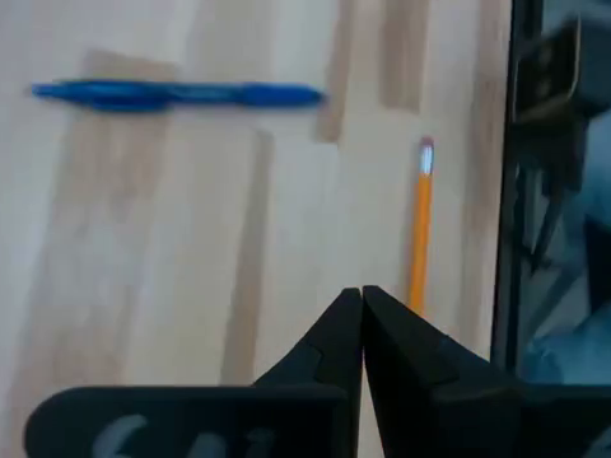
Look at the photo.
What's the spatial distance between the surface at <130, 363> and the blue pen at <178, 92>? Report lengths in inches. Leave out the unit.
5
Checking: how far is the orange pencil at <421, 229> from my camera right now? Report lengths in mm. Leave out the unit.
218
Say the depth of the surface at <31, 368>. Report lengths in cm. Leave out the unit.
18
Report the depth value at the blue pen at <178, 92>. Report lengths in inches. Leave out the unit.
8
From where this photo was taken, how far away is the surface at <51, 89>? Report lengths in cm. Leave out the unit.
19
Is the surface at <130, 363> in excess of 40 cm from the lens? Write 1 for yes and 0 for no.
0
